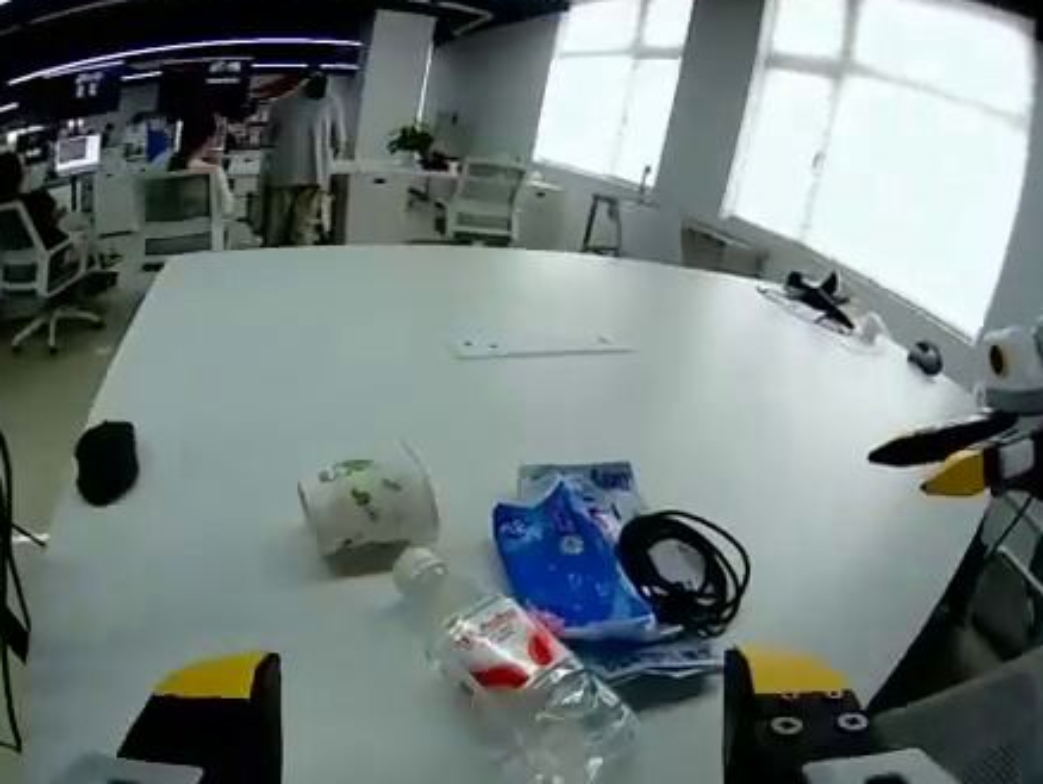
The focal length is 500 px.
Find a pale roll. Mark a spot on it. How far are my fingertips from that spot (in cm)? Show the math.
Where the fingertips would meet: at (493, 630), depth ≈ 12.4 cm
Pale roll: at (370, 504), depth ≈ 31.1 cm
Ahead = object depth − fingertip depth = 31.1 − 12.4 = 18.7 cm
Right of the fingertips ≈ -8.2 cm
Down from the fingertips ≈ -0.8 cm
Distance = √(ahead² + right² + down²) = √(18.7² + (-8.2)² + (-0.8)²) = 20.4 cm
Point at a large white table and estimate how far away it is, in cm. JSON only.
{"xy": [513, 382], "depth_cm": 59.7}
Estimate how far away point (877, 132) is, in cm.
177.4
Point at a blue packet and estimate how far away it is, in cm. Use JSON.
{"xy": [565, 554], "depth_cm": 33.9}
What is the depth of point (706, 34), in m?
2.419
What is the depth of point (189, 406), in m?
0.443
